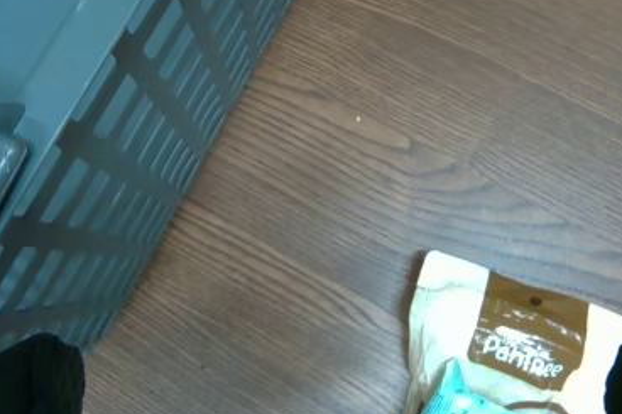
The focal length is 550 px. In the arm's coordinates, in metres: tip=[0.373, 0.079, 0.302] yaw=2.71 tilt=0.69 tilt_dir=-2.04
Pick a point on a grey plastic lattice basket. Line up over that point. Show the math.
Grey plastic lattice basket: pixel (41, 9)
Where the gripper would land: (321, 318)
Gap right in the picture ≈ -0.219 m
Gap up in the picture ≈ 0.228 m
Picture right, in the arm's axes = (cos(yaw), sin(yaw)) = (cos(2.71), sin(2.71)) = (-0.908, 0.418)
Picture up, in the arm's axes = (-sin(yaw), cos(yaw)) = (-0.418, -0.908)
Move = gap right · picture right + gap up · picture up = -0.219 · (-0.908, 0.418) + 0.228 · (-0.418, -0.908) = (0.104, -0.299) m
Target = tip + move = (0.373, 0.079) + (0.104, -0.299) = (0.477, -0.220) m
Distance to move = √(0.104² + (-0.299)²) = 0.317 m
Lined up before the move (within 0.02 m)? 0.317 ≥ 0.02, so no
